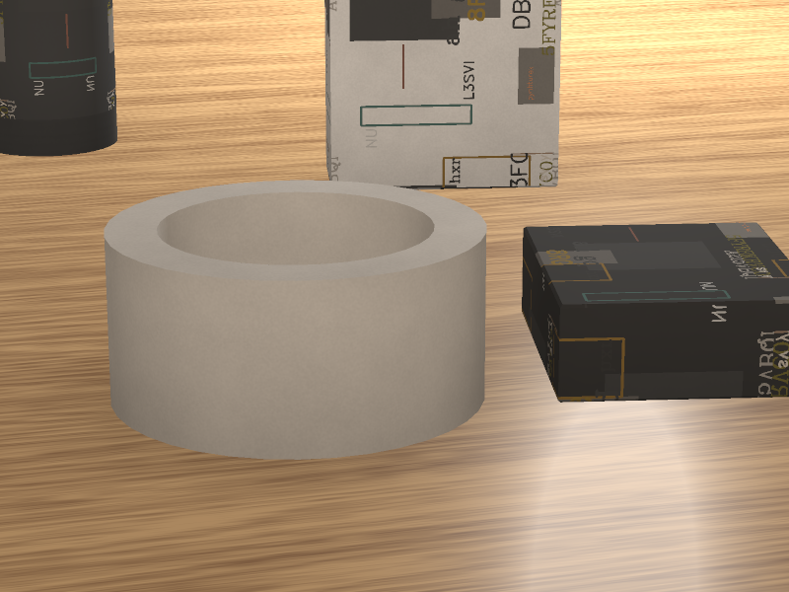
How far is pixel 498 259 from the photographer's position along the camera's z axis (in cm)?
75.2

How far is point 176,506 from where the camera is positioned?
21.42 inches

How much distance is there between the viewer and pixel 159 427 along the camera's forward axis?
586 millimetres

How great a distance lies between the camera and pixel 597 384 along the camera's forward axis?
614 mm

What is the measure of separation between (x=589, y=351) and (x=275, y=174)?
282 millimetres

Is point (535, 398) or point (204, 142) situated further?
point (204, 142)

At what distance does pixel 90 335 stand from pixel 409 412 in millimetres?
134

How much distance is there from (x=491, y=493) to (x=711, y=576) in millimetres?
69

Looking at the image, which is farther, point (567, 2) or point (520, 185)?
point (567, 2)

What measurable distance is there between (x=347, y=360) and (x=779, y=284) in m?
0.134

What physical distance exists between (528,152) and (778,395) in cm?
24.5

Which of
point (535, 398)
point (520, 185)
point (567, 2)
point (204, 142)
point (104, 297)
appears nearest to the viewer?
point (535, 398)

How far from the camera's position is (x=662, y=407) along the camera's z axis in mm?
612

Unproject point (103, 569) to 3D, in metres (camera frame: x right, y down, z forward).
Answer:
(-0.066, 0.062, 0.508)

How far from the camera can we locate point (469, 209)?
0.627 meters

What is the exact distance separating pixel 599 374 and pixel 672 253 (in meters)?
0.061

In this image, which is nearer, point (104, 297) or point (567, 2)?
point (104, 297)

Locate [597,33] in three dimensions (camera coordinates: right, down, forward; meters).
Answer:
(0.105, -0.137, 1.160)

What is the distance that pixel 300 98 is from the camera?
3.294ft

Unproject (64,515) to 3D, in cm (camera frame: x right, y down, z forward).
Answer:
(-8.0, 5.3, 53.9)

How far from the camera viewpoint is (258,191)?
64.7 cm

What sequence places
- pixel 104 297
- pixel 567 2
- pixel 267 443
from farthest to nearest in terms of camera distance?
pixel 567 2
pixel 104 297
pixel 267 443

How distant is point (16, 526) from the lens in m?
0.532
